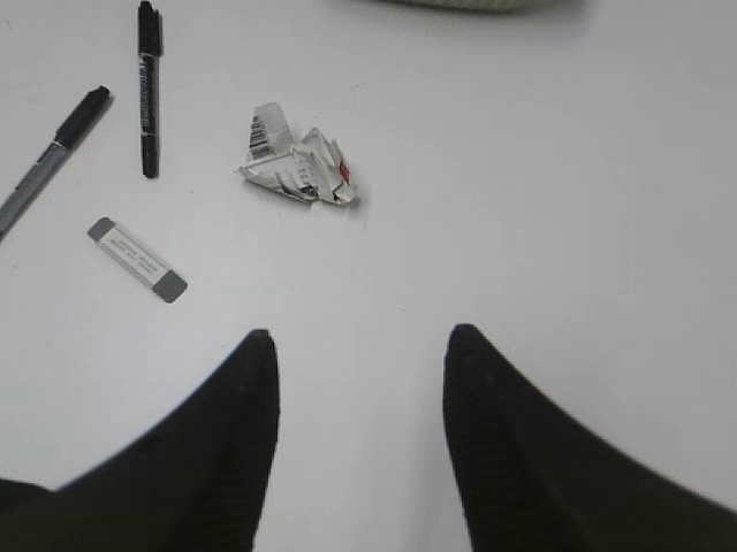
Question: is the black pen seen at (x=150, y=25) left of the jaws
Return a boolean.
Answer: true

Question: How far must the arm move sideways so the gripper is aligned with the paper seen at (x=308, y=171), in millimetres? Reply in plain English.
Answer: Taken left-right from the claw, the paper seen at (x=308, y=171) is located 29mm to the left.

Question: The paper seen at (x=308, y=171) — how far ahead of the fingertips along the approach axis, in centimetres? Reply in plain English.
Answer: Along the tool axis, the paper seen at (x=308, y=171) sits beyond the tool tip by 22cm.

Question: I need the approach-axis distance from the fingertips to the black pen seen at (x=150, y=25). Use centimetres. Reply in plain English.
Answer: The black pen seen at (x=150, y=25) lies ahead of the gripper tips, along the gripper axis, by 31cm.

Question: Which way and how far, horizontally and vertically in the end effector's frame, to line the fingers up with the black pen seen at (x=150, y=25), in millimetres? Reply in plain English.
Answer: To line the gripper up with the black pen seen at (x=150, y=25) in its own frame, it should move 137mm to the left and 55mm up.

